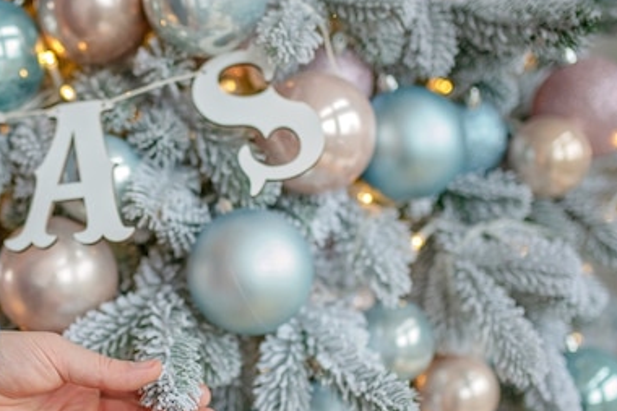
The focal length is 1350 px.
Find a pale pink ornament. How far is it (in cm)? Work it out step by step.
Location: (335, 129)
Edges: (323, 190), (330, 75)
Size in the image = sqrt((330 - 323)^2 + (190 - 75)^2) = 115 px
Physical size: about 7.5 cm
Distance from the camera = focal length * physical size / size in the image = 1350 * 7.5 / 115 = 88.0 cm
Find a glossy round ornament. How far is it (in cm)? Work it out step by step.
Location: (250, 272)
Edges: (203, 314), (297, 229)
Size in the image = sqrt((297 - 203)^2 + (314 - 229)^2) = 127 px
Physical size: about 8.0 cm
Distance from the camera = focal length * physical size / size in the image = 1350 * 8.0 / 127 = 85.0 cm
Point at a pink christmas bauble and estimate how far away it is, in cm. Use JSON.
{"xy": [593, 101], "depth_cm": 99.6}
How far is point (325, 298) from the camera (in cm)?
93.7
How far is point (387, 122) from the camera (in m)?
0.92
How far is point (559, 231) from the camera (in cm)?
100.9
